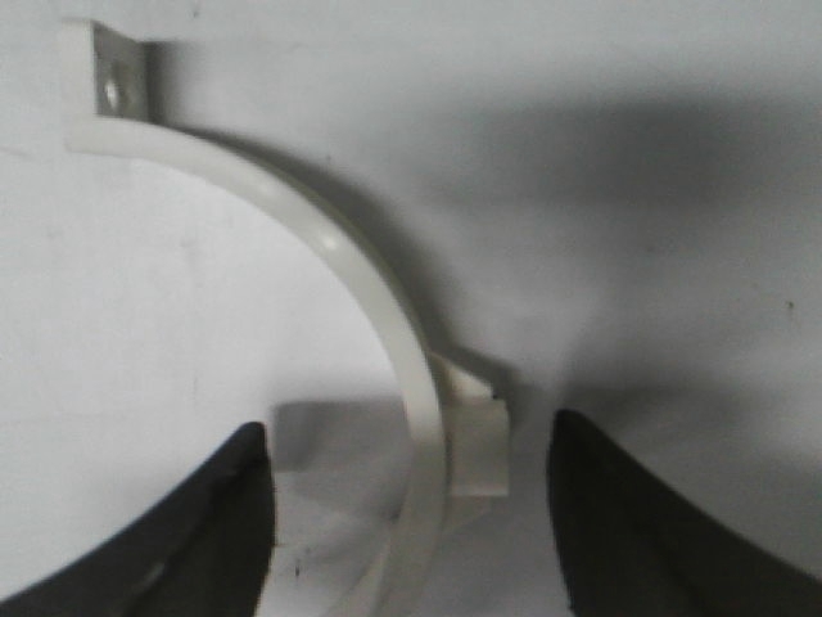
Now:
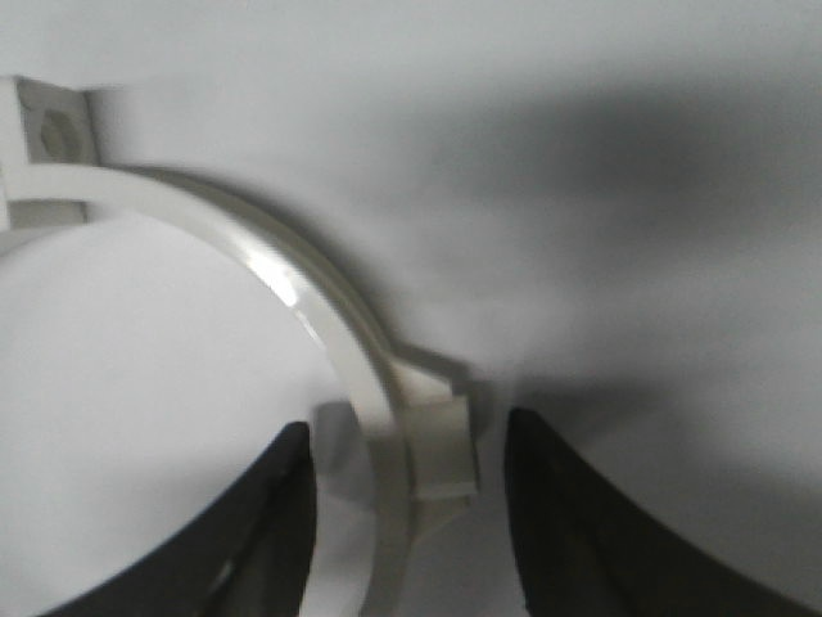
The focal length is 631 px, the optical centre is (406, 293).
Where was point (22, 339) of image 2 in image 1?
out of view
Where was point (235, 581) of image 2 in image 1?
on the gripper
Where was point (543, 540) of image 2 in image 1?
on the gripper
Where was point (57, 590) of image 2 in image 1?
out of view
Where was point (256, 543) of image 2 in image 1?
on the gripper
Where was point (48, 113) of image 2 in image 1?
moved
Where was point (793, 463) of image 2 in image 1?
out of view
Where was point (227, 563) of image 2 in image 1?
on the gripper
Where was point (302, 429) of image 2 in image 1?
on the gripper
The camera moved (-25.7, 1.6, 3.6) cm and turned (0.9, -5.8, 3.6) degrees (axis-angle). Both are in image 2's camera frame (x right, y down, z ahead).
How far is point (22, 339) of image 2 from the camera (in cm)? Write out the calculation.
Match in image 1: out of view, so can't triangulate
Depth by eye ≈ 12.7 cm
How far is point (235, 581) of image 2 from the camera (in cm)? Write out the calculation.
Match in image 1: it moves with the camera, so can't triangulate
Depth by eye ≈ 6.7 cm
